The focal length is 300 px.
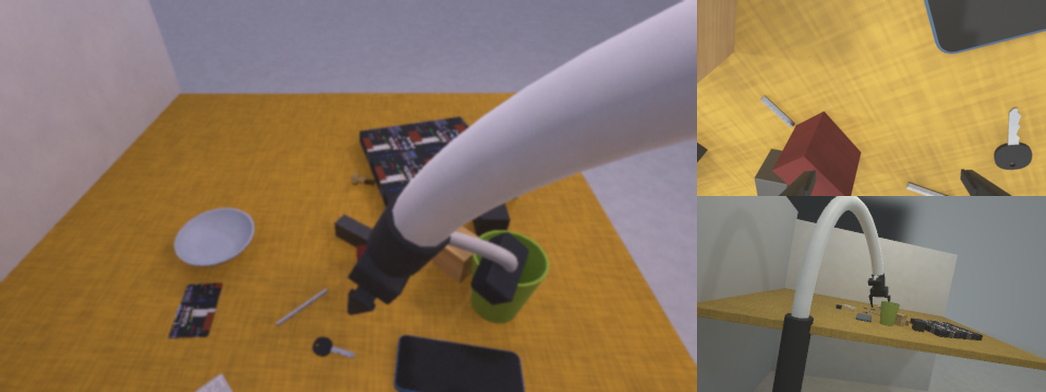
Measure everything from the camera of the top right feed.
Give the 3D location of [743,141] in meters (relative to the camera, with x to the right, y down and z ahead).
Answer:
(-0.105, 0.036, 0.244)

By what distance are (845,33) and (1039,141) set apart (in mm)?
149

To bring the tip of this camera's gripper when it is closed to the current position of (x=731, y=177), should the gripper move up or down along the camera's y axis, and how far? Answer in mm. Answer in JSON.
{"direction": "down", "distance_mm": 28}

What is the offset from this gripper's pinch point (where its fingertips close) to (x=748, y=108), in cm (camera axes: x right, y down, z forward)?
(-10.2, -3.7, 4.8)

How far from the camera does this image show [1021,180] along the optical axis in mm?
225

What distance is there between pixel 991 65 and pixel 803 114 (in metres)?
0.132

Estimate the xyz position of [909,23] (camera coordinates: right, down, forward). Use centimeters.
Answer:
(2.2, -4.2, 16.8)

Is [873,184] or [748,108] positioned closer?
[748,108]

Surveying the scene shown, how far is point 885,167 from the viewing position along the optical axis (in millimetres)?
239

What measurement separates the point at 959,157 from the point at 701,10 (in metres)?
0.187

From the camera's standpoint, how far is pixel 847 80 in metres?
0.196

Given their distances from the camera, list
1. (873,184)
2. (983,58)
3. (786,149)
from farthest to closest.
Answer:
(873,184) → (786,149) → (983,58)

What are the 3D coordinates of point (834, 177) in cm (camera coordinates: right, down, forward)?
(-2.4, 5.2, 19.3)

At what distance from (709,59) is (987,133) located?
18.1 centimetres

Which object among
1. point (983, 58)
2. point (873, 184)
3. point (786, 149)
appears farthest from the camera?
point (873, 184)

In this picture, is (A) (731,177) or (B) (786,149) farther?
(A) (731,177)

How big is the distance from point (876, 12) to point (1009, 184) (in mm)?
168

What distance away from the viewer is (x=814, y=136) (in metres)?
0.193

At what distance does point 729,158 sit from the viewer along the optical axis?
26.0 cm

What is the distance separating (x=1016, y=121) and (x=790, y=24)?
6.10 inches

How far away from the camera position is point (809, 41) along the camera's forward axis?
18.3 cm

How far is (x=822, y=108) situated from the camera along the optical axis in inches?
8.36

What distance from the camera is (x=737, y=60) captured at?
0.652 feet

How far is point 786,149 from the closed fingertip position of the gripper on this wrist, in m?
0.073

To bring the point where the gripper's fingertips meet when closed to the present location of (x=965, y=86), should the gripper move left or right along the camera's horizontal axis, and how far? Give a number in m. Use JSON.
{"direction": "right", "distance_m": 0.049}

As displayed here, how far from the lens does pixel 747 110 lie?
0.735 ft

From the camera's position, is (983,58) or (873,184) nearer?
(983,58)
